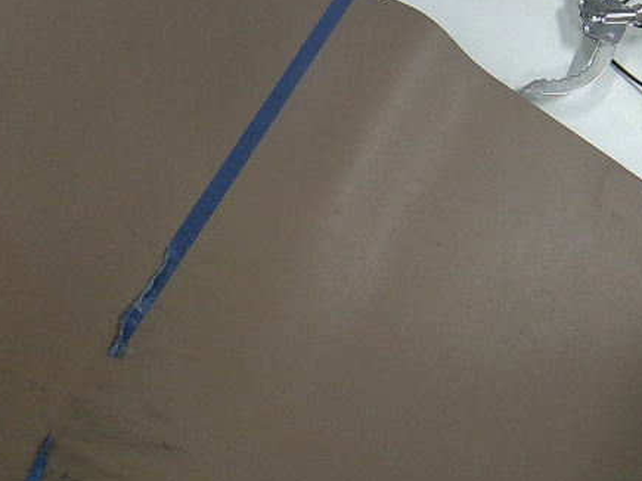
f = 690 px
Are the camera and the spot at (126, 378) separated by more than 200 mm?
Yes.

Are the camera and the spot at (213, 59) separated by more than 900 mm?
No.

Are the camera and the spot at (166, 456) separated by more than 480 mm?
No.

